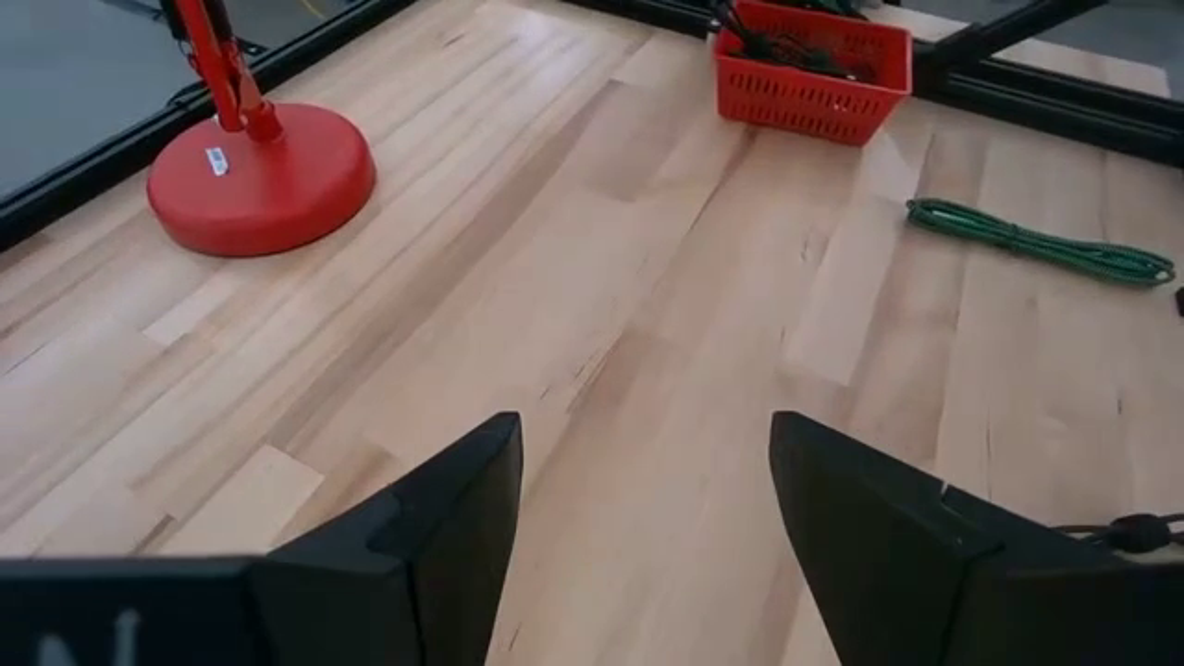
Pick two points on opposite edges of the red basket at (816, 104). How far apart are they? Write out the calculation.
Real span ~ 15.1 cm
Opposite edges: (715, 54), (909, 93)
Span in the image = sqrt((909 - 715)**2 + (93 - 54)**2) = 198 px
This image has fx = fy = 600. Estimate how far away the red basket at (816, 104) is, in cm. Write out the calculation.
Depth = focal length * real span / span in the image = 600 * 15.1 / 198 = 45.8 cm
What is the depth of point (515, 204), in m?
0.440
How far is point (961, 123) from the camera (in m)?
0.530
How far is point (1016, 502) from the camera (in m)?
0.310
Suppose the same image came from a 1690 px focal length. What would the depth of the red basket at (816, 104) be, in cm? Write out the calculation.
Depth = focal length * real span / span in the image = 1690 * 15.1 / 198 = 128.9 cm
